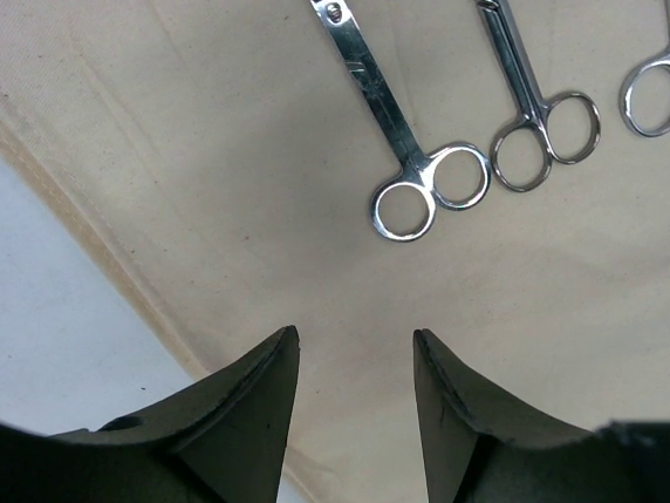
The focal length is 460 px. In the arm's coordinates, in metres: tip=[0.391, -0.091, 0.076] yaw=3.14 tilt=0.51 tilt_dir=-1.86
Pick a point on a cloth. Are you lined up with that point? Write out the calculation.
Cloth: pixel (199, 135)
Where the gripper would land: (343, 275)
Error right in the picture: about -0.051 m
Error up in the picture: about 0.059 m
Picture right, in the arm's axes = (cos(yaw), sin(yaw)) = (cos(3.14), sin(3.14)) = (-1.000, 0.002)
Picture up, in the arm's axes = (-sin(yaw), cos(yaw)) = (-0.002, -1.000)
Move = error right * picture right + error up * picture up = -0.051 * (-1.000, 0.002) + 0.059 * (-0.002, -1.000) = (0.051, -0.059) m
New position = tip + move = (0.391, -0.091) + (0.051, -0.059) = (0.442, -0.150) m
Distance to move = sqrt(0.051^2 + (-0.059)^2) = 0.078 m
Lined up (within 0.02 m)? 0.078 >= 0.02, so no
